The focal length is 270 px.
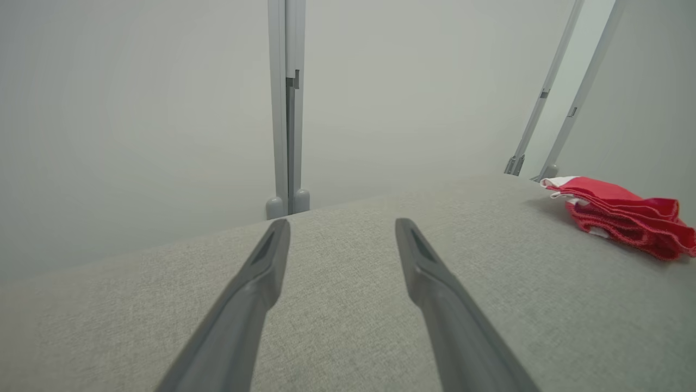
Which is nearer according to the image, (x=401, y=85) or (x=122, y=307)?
(x=122, y=307)

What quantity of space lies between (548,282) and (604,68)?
3.253 feet

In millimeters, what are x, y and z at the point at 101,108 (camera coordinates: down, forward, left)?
(-147, 375, 362)

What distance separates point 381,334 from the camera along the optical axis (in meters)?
0.181

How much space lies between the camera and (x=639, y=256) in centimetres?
29.6

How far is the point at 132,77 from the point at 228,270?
0.360 metres

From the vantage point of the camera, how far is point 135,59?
0.372 m

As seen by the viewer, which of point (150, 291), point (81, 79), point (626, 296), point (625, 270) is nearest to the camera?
point (150, 291)

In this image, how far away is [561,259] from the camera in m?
0.275

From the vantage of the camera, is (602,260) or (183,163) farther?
(183,163)

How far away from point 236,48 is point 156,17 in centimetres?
11.2

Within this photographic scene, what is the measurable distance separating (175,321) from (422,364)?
16.6cm

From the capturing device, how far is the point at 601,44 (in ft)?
2.640

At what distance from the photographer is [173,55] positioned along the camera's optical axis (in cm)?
39.4

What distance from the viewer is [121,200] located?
444 millimetres

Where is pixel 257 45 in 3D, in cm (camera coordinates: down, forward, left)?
(-27.8, 44.8, 15.5)

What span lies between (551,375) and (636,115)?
1.023 meters

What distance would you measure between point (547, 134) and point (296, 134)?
0.981 meters

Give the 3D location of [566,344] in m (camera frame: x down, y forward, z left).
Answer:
(0.097, 0.184, -0.155)

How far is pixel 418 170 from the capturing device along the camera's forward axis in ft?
2.766

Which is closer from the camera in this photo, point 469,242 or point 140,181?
point 469,242

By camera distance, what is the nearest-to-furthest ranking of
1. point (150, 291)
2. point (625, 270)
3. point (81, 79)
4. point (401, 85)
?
point (150, 291) < point (625, 270) < point (81, 79) < point (401, 85)

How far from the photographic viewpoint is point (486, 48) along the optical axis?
2.428 ft
